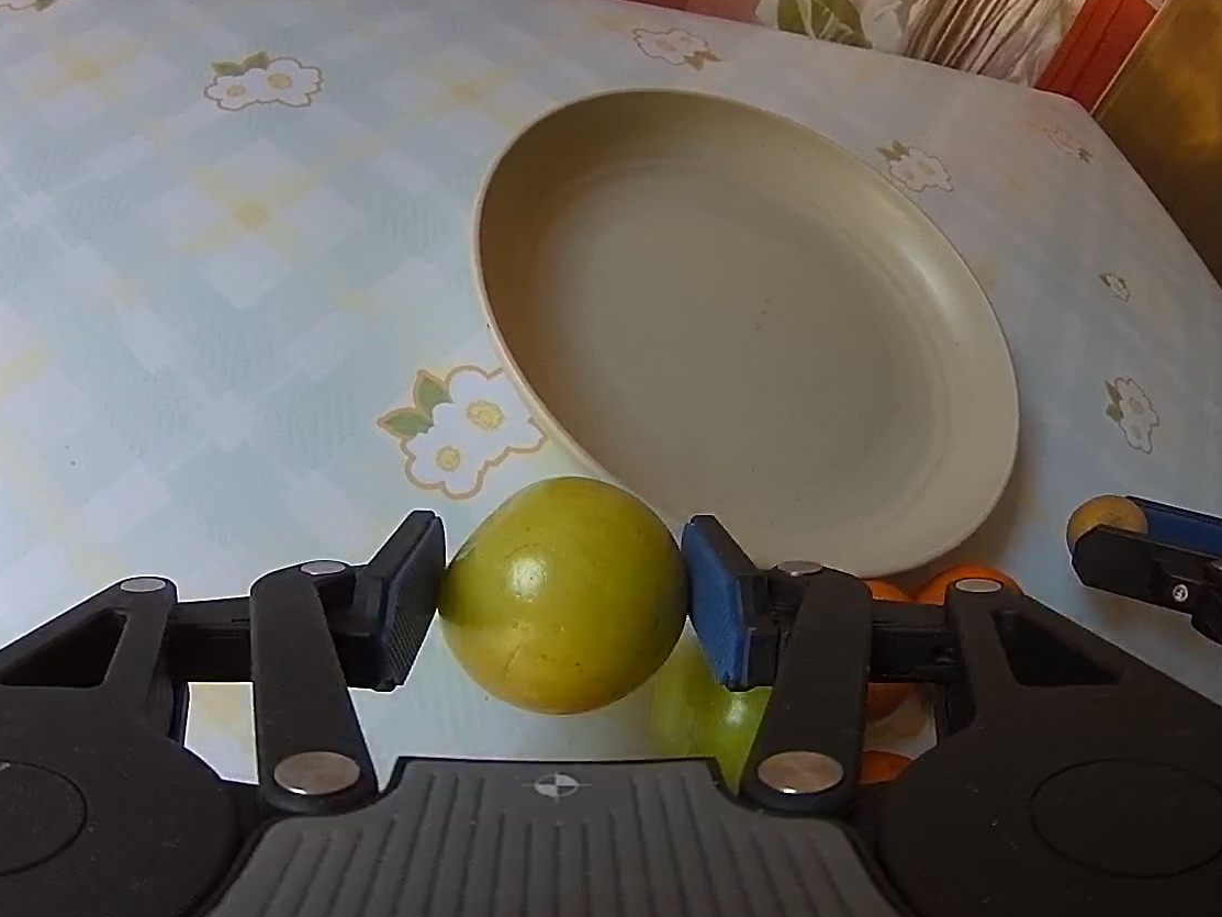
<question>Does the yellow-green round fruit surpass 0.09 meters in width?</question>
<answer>Nope</answer>
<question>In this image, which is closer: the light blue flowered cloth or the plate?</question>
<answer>The light blue flowered cloth</answer>
